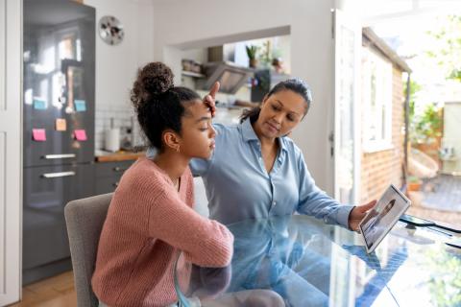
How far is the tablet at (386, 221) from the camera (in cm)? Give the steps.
Opposite edges: (408, 198), (366, 250)
True size ≈ 22.7 cm
Size in the image = √((408 − 366)² + (250 − 198)²) = 67 px
Focal length ≈ 400 px
Distance from the camera = focal length × true size ÷ size in the image = 400 × 22.7 ÷ 67 = 135.5 cm
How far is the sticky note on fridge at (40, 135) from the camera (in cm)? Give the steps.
Opposite edges: (32, 135), (46, 135)
True size ≈ 10.7 cm
Size in the image = 46 − 32 = 14 px
Distance from the camera = focal length × true size ÷ size in the image = 400 × 10.7 ÷ 14 = 305.7 cm
